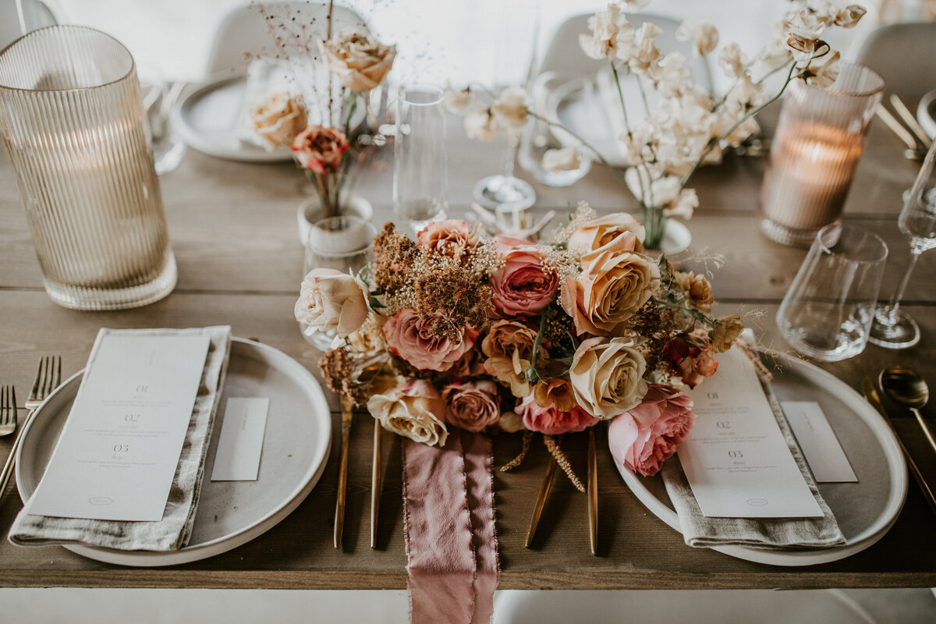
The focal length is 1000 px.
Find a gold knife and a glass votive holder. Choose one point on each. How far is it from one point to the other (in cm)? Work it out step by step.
Gold knife: at (342, 469), depth ≈ 83.6 cm
Glass votive holder: at (817, 154), depth ≈ 106.9 cm
Offset across the image ≈ 56.3 cm
Depth offset = 106.9 − 83.6 = 23.3 cm
Straight-line distance = √(offset across the image² + depth offset²) = √(56.3² + 23.3²) = 60.9 cm
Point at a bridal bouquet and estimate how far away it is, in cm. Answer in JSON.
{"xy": [520, 335], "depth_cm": 79.5}
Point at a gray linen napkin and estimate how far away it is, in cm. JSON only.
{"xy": [182, 479], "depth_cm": 79.8}
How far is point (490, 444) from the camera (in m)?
0.869
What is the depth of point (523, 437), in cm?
87.3
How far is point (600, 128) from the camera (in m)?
1.282
